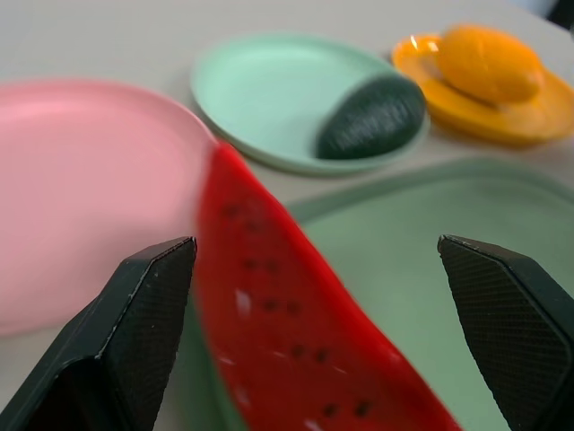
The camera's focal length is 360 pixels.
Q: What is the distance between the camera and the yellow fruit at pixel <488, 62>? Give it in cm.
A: It's roughly 32.3 cm from the lens.
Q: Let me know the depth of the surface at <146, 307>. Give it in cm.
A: About 6.9 cm from the camera.
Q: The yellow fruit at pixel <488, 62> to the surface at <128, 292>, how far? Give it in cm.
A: Around 37.1 cm.
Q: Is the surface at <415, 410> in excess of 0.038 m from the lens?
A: Yes
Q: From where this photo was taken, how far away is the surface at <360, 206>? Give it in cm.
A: That's 23.5 cm.
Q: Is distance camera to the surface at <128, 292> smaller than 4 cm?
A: No
